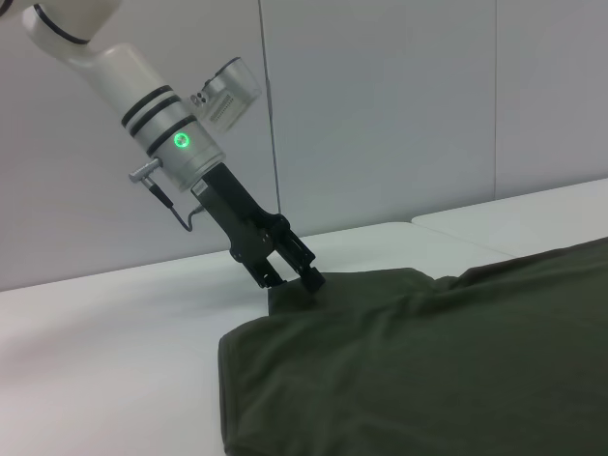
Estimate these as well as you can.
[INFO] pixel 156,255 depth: 818 mm
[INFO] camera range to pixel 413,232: 849 mm
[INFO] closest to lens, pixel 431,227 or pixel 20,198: pixel 20,198
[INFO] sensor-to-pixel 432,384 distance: 416 mm
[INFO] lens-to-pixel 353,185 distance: 907 mm
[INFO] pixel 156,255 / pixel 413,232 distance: 367 mm
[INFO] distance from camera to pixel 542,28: 966 mm
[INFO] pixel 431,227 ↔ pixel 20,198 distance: 558 mm
